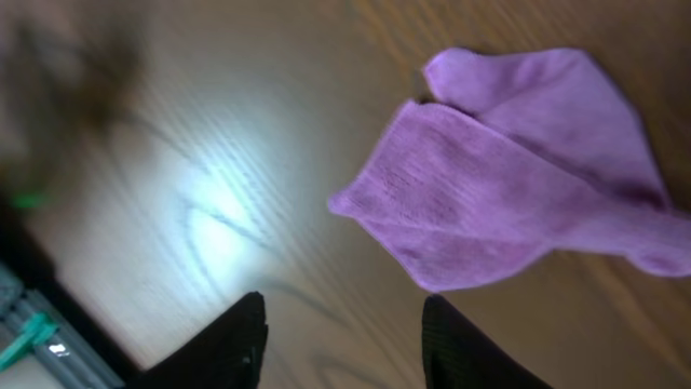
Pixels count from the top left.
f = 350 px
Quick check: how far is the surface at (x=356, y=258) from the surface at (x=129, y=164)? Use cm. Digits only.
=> 22.7
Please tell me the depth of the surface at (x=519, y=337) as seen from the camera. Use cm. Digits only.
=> 30.0
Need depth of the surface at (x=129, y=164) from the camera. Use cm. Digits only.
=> 32.2
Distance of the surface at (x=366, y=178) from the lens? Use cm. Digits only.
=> 29.5
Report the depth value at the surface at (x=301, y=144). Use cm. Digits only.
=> 29.9
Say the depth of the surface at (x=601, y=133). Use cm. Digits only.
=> 26.7
